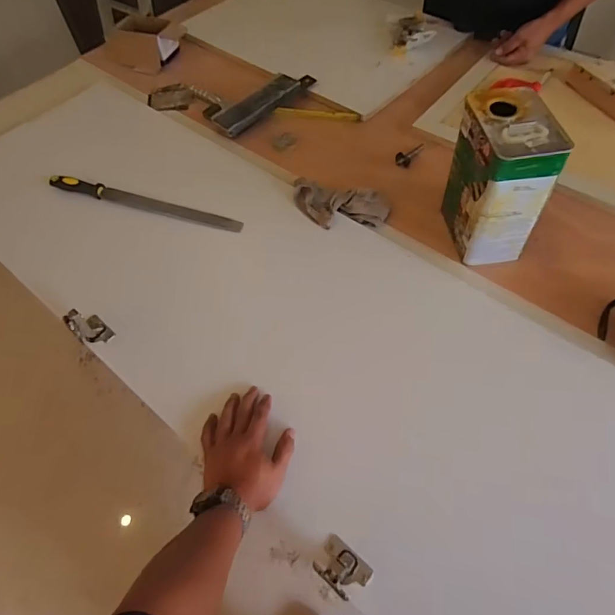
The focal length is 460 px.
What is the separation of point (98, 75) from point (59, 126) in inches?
9.15

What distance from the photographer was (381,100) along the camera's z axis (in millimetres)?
1099

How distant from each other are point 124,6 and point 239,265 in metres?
2.057

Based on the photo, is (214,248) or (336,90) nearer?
(214,248)

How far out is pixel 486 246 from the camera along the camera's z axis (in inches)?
29.70

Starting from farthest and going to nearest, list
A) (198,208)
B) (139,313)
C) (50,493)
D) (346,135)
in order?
(50,493) → (346,135) → (198,208) → (139,313)

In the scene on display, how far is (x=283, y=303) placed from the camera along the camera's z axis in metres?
0.829

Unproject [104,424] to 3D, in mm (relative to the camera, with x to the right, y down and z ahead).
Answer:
(-702, 402, 1605)

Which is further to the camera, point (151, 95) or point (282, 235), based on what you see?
point (151, 95)

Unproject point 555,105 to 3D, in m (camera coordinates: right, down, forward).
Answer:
(0.545, -0.445, 1.012)

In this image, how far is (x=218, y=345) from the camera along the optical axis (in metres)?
0.809

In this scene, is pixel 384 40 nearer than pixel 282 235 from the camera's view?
No

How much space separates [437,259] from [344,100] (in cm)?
51.1

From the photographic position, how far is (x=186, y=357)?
78.3 cm

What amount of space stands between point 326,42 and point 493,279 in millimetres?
797

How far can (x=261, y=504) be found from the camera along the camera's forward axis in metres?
0.563

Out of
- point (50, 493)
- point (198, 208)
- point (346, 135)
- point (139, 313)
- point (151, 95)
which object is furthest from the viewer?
point (50, 493)

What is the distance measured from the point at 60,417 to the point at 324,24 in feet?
4.758

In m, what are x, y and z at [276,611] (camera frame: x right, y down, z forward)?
(-0.080, 0.779, 1.196)

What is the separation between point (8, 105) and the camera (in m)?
1.128

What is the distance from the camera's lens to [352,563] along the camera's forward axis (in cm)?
54.4

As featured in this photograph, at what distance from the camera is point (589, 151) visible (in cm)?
95.4

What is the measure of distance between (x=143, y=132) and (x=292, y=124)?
330mm
